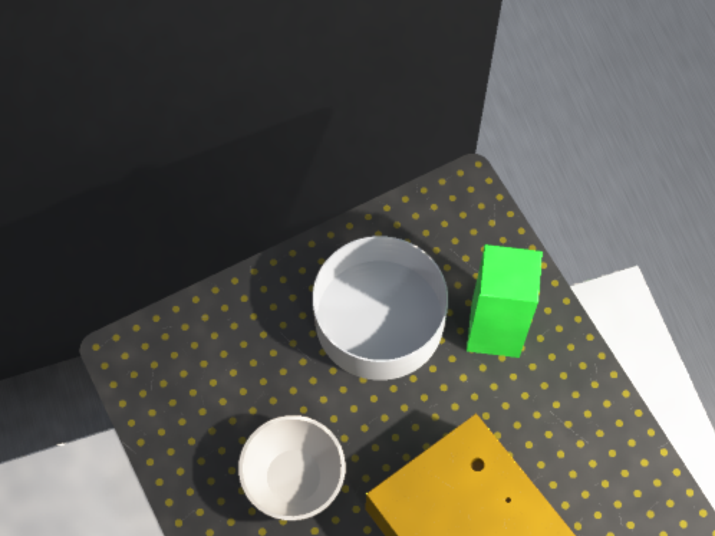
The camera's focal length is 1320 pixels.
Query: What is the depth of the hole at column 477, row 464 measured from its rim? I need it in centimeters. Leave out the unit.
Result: 1.0
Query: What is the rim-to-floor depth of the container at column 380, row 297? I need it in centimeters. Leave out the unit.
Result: 4.6
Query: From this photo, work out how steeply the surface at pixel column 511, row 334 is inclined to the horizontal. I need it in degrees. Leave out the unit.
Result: 90
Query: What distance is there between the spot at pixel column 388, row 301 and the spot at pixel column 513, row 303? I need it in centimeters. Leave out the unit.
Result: 15.3
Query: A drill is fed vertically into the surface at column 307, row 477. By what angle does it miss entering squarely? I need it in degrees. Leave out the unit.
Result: 0
